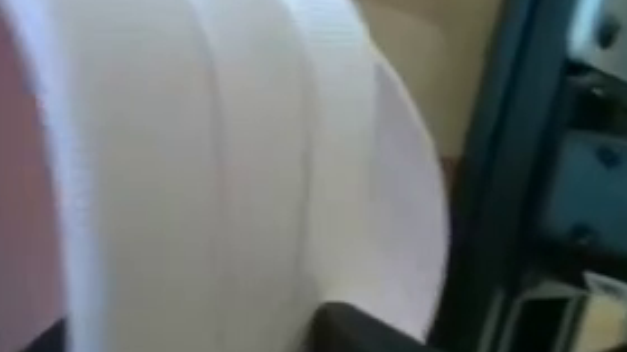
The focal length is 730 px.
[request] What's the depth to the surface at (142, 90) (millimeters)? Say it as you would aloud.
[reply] eighty-two millimetres
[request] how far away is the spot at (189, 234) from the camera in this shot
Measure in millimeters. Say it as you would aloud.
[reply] eighty-eight millimetres
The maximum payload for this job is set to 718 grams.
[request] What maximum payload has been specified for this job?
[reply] The maximum payload specified for this job is 718 grams.
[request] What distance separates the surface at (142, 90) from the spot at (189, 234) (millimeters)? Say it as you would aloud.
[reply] eighteen millimetres
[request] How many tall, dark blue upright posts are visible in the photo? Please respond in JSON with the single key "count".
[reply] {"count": 1}
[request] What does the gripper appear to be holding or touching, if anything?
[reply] A whitish, banded object with a rounded edge
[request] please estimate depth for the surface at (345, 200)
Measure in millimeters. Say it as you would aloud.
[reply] one hundred twenty-three millimetres
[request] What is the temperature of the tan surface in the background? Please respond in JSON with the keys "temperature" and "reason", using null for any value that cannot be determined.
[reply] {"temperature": null, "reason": "The temperature of the surface cannot be determined from a photo."}
